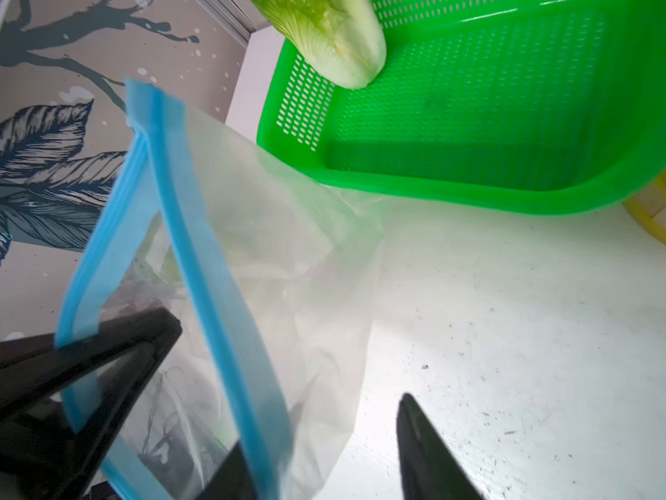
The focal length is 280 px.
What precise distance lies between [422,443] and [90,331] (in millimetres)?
132

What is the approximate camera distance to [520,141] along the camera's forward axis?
0.275m

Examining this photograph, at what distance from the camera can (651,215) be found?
8.16 inches

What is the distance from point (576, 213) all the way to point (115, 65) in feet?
2.310

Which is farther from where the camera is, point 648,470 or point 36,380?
point 648,470

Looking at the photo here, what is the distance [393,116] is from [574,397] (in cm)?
32.6

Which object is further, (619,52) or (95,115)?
(95,115)

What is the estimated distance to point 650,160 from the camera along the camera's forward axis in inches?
5.98

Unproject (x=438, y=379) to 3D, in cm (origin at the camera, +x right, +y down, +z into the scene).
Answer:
(10.5, 12.1, 28.1)

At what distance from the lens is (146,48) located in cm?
53.9

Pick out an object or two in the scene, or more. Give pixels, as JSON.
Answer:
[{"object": "clear zipper bag", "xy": [281, 259]}]

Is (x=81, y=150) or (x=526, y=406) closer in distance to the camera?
(x=526, y=406)

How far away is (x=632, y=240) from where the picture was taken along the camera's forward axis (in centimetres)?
22.0

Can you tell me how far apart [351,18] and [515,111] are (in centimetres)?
20.1

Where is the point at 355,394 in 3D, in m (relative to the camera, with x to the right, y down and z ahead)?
(0.026, 0.156, 0.325)

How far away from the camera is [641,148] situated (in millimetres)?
155

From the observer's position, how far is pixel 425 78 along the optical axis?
1.134 ft

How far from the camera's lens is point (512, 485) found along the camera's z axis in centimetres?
23.4
